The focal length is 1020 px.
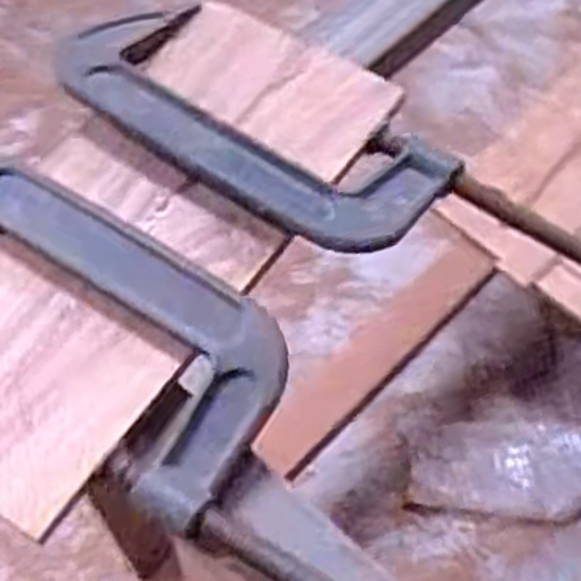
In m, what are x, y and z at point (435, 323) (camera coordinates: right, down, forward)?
(0.172, 0.039, 1.193)

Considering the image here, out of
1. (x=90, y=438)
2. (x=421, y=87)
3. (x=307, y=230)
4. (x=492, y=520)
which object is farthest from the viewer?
(x=421, y=87)

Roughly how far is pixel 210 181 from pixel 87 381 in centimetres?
13.5

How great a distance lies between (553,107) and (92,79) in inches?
33.46

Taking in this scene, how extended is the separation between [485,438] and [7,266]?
0.831 m

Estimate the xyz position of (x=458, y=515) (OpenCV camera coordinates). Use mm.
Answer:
(206, 275, 1233)

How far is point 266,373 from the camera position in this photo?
511 mm

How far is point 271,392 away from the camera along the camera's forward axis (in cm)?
50.9

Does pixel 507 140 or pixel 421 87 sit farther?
pixel 421 87

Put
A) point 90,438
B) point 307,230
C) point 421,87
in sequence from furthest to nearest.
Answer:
point 421,87
point 307,230
point 90,438

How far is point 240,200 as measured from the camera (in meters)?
0.576

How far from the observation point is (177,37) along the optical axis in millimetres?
651

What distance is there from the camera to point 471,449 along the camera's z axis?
1.255 m

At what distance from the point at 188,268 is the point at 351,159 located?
129mm

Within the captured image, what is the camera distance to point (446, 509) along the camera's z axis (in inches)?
48.76

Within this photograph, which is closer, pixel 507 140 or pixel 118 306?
pixel 118 306

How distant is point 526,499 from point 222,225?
2.609ft

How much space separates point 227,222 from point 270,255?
0.031 metres

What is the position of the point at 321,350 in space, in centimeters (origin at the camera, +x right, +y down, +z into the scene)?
(4.3, 8.0, 135.9)

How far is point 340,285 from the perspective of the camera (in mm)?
1400

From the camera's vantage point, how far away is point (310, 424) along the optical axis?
1144 mm

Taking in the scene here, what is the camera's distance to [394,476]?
1.251 m
